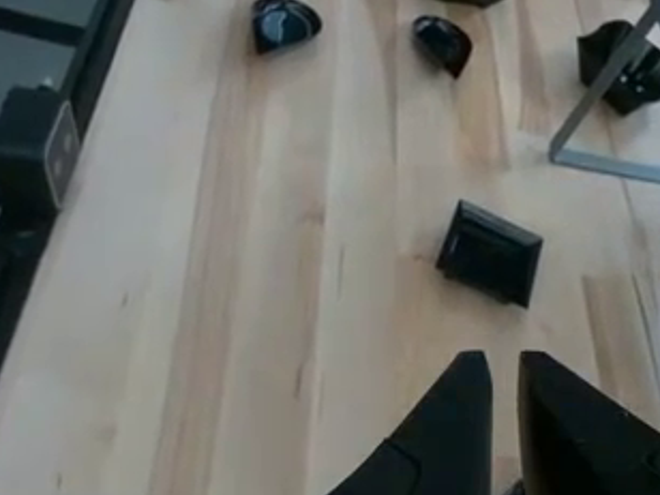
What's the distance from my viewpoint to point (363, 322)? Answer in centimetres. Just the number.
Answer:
39.7
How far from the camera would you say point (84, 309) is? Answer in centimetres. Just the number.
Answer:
36.7
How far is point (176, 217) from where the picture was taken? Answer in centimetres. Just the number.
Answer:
41.2
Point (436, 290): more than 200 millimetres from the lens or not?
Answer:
Yes.
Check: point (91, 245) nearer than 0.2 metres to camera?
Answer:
No.
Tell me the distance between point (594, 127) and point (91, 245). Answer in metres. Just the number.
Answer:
0.394
